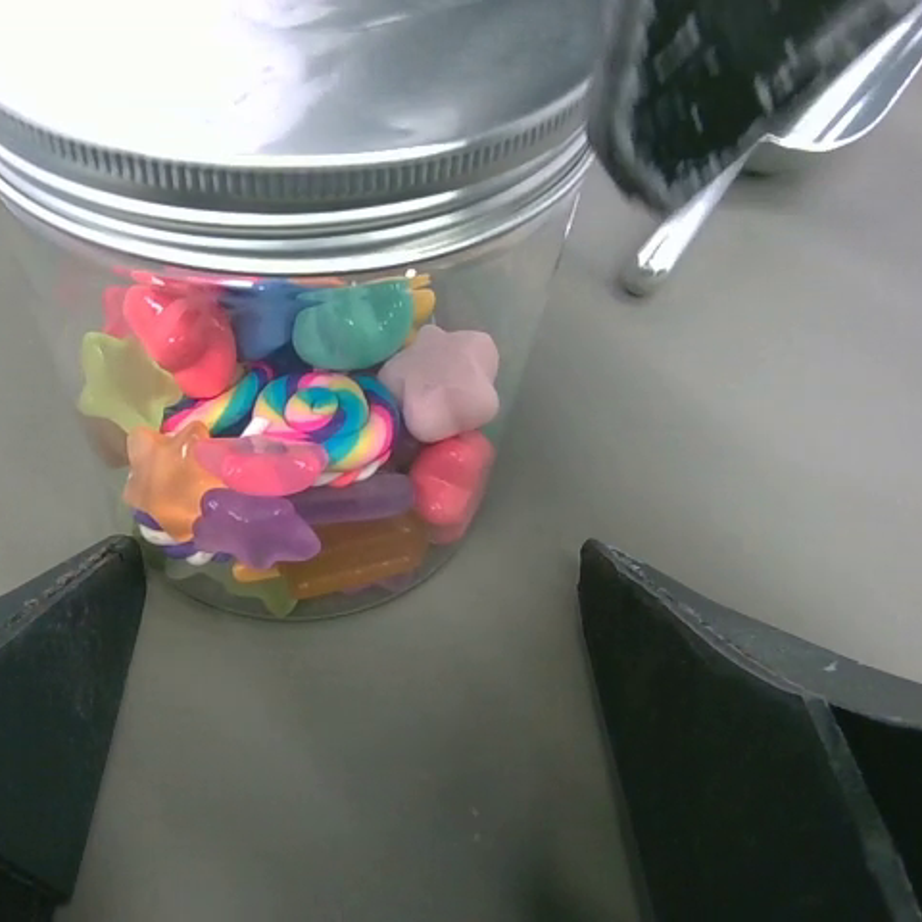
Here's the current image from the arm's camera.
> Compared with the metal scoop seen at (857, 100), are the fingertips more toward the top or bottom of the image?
bottom
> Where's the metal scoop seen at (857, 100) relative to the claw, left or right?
right
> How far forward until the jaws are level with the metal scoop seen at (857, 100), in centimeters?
13.0 centimeters
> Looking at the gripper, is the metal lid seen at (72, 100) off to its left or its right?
left
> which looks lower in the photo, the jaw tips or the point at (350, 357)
the jaw tips
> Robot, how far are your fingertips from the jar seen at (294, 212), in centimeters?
8.5 centimeters
